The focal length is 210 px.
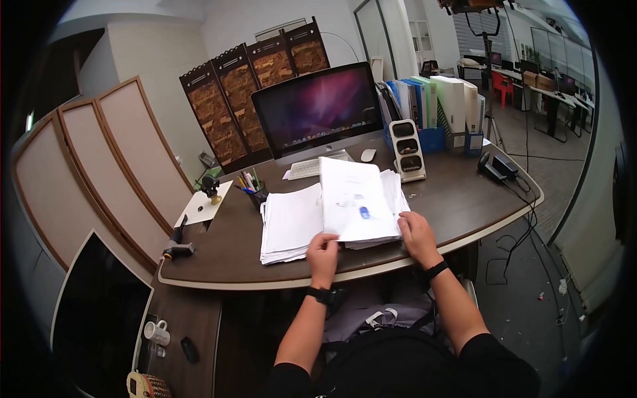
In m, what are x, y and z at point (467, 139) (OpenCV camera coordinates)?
(0.654, -0.234, 0.697)

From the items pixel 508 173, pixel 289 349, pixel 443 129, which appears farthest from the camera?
pixel 443 129

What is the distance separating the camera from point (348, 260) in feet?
1.769

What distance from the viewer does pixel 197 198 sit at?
1.063 metres

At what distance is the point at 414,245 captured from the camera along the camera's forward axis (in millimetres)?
460

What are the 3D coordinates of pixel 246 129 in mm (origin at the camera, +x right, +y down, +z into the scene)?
(-985, -872, 2616)

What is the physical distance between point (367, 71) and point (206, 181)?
0.908 m

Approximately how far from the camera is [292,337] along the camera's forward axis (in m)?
0.371

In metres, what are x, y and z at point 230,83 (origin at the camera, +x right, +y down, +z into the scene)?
(-1.133, -1.406, 2.195)

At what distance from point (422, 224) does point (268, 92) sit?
2.438 feet

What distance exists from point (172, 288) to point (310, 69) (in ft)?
7.799

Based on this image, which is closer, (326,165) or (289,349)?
(289,349)

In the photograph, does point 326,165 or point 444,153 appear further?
point 444,153

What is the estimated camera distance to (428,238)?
0.455m

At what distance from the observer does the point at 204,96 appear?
7.220ft

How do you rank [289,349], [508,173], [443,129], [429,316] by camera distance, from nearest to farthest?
[289,349], [429,316], [508,173], [443,129]

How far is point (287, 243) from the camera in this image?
62.5 cm

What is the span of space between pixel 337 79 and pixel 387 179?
0.466m

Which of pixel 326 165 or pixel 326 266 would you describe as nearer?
pixel 326 266

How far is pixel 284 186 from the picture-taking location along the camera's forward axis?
0.878m

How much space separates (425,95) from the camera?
0.688 meters

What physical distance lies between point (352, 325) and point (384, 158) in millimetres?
738

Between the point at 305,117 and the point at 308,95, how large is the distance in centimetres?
9.5
